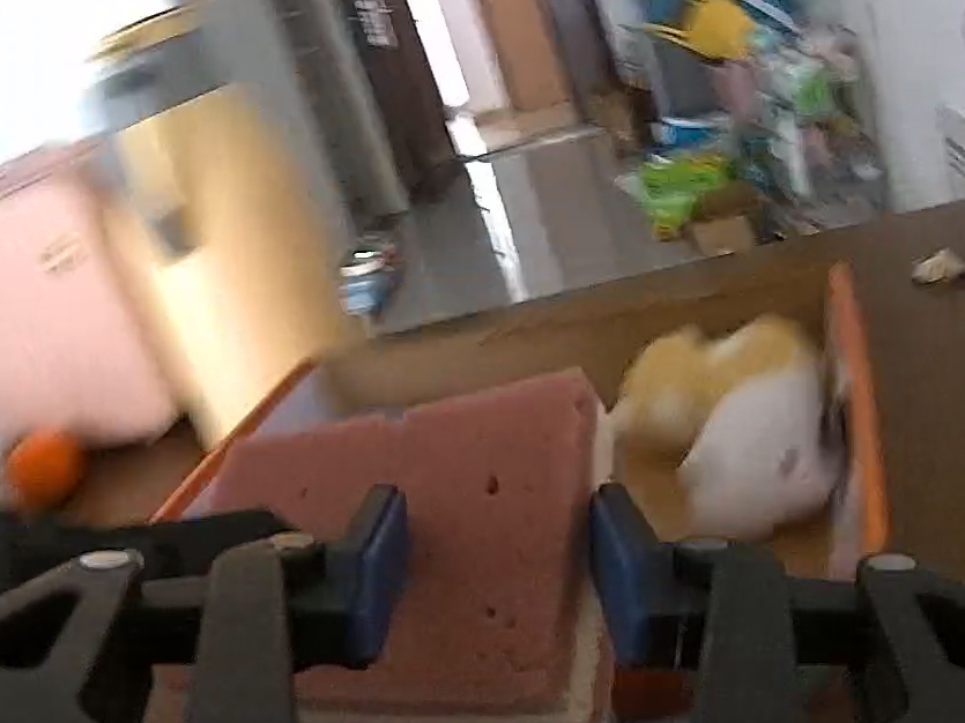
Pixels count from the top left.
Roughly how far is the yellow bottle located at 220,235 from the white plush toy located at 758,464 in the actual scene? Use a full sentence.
The vector from the yellow bottle located at 220,235 to the white plush toy located at 758,464 has a length of 14.5 in.

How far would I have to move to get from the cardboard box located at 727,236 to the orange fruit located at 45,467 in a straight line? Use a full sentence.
As the crow flies, the cardboard box located at 727,236 to the orange fruit located at 45,467 is 73.0 in.

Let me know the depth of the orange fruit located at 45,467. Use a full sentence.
The orange fruit located at 45,467 has a depth from the camera of 24.3 in.

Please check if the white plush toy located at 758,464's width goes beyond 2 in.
yes

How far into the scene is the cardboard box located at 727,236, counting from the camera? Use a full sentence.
Looking through the camera, the cardboard box located at 727,236 is about 85.6 in away.

